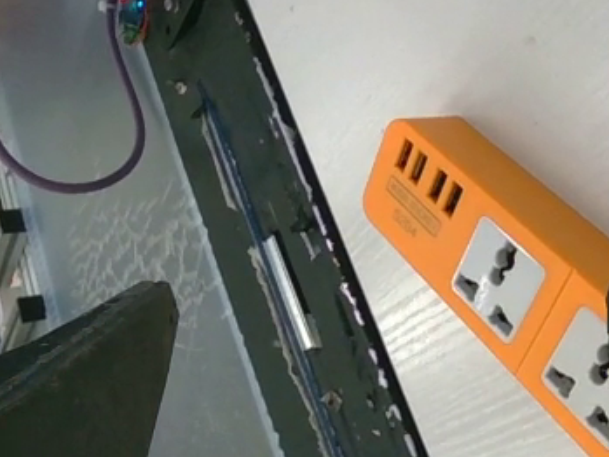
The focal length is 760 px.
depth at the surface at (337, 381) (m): 0.400
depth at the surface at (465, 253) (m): 0.270
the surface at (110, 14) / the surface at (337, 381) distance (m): 0.356
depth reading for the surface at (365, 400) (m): 0.380
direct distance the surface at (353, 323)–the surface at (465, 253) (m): 0.124
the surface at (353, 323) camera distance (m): 0.383
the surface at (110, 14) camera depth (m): 0.598
